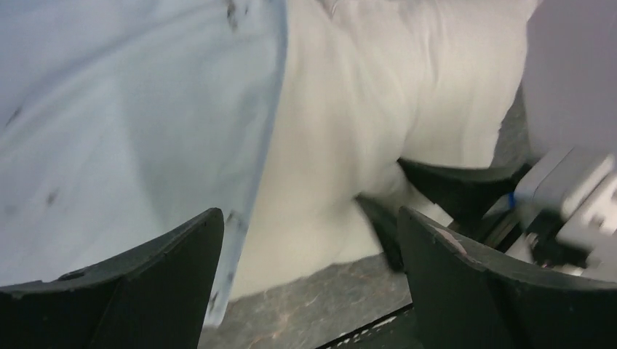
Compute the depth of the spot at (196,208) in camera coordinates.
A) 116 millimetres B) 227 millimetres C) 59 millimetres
B
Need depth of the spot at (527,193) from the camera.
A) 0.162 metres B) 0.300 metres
A
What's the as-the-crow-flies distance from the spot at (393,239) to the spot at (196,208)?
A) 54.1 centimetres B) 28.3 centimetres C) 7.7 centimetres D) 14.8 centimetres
D
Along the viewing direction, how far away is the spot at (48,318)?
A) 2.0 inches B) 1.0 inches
A
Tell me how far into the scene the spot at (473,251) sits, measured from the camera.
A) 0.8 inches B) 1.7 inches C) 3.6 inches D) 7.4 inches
C
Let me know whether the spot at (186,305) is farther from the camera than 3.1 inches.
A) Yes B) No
A
